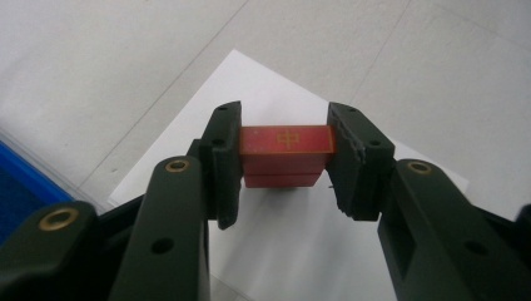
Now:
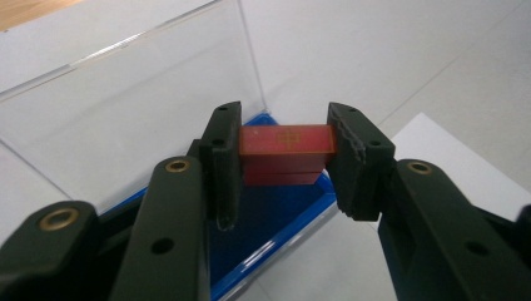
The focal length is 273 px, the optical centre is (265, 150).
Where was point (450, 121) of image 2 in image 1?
[273, 53]
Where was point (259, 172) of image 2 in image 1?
on the gripper
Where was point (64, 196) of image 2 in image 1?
out of view
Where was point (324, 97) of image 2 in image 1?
[91, 62]
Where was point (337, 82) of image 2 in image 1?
[111, 34]
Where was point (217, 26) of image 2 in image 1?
out of view
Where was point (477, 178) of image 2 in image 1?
hidden
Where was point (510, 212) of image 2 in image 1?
hidden
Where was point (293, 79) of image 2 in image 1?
[41, 45]
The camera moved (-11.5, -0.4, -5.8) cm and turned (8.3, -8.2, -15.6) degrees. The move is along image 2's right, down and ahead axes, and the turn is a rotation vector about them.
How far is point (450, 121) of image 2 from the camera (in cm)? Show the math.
In image 1: (273, 53)
Lens distortion: small
Without the rotation = (273, 53) rotated by (-8.3, 8.2, 15.6) degrees = (331, 105)
Disparity in x = 331 - 450 = -119 px
Pixels from centre = 331 - 265 = 66 px
Depth = (focal length × move right - pixels from centre × move ahead) / disparity = (273 × (-11.5) - 66 × (-5.8)) / (-119) = (-3139.5 - (-382.8)) / (-119) = -2756.7 / (-119) = 23.2 cm
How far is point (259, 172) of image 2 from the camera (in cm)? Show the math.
In image 1: it moves with the camera, so can't triangulate
Depth by eye ≈ 11.3 cm
